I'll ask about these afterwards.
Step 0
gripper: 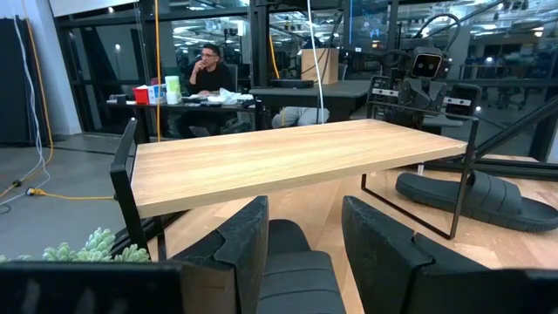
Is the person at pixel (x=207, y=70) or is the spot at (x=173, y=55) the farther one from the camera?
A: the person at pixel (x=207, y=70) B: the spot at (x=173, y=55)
B
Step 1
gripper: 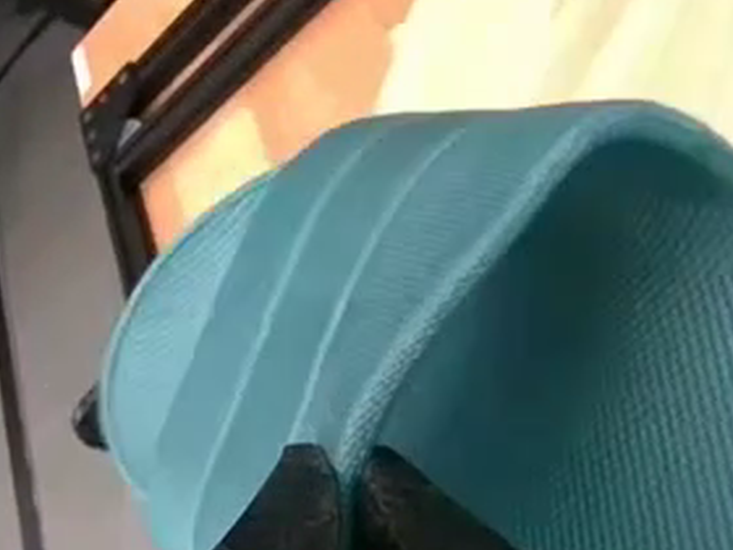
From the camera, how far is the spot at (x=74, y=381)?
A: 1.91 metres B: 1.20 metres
A
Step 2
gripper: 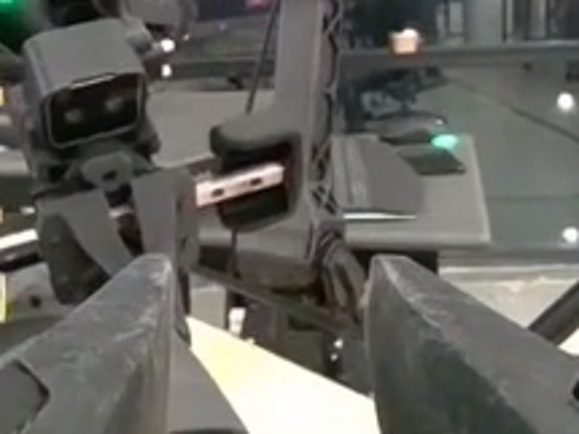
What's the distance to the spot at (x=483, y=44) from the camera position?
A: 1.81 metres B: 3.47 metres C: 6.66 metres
B
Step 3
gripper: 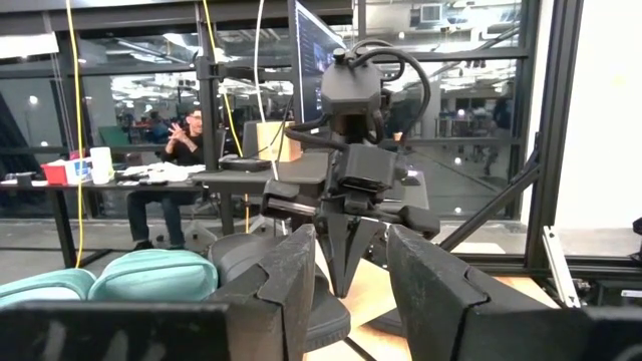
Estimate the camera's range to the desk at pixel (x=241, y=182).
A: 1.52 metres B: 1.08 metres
B
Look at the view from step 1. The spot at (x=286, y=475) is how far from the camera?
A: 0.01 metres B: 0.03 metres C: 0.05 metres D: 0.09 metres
D
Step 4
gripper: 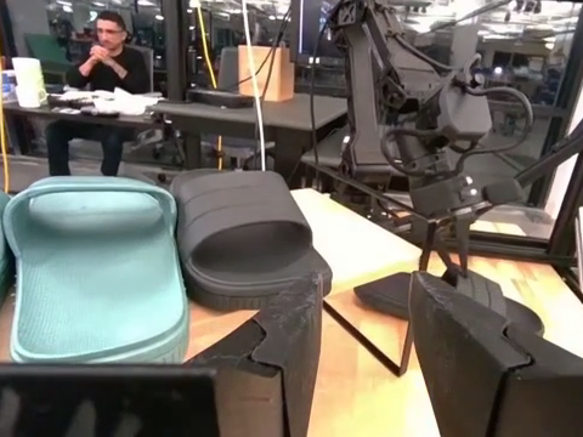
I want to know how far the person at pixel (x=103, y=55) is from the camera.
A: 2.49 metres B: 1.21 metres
A
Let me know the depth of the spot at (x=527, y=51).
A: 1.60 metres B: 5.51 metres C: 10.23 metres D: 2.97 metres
D
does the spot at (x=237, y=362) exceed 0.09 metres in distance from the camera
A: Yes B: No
B
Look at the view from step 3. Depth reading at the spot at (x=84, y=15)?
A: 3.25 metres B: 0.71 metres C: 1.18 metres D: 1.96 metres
A
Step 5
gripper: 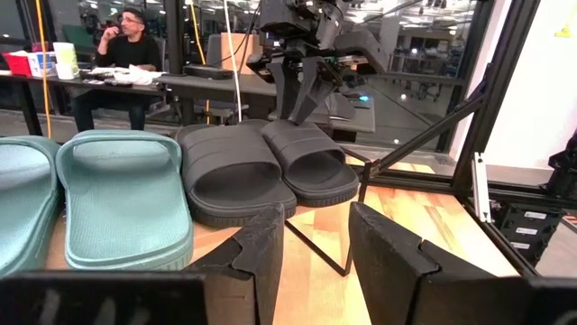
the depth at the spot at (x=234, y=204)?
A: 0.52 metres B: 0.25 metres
B
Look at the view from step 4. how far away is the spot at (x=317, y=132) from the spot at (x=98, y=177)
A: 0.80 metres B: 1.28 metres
A
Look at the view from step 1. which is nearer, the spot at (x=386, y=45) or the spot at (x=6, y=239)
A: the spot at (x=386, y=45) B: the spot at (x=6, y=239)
A
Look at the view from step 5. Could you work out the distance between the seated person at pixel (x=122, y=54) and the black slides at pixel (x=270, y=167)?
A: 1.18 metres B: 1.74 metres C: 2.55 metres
C
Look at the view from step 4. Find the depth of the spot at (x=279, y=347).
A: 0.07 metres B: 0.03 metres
A
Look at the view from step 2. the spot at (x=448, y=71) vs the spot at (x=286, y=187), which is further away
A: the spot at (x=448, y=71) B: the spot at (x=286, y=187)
A
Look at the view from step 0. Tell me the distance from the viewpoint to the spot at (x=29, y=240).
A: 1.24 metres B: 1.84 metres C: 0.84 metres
B
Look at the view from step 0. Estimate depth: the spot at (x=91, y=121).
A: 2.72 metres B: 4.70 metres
B
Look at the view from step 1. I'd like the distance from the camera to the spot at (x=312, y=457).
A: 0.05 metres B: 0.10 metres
B
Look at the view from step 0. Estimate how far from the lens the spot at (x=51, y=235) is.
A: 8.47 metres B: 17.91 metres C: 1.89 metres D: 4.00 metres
C
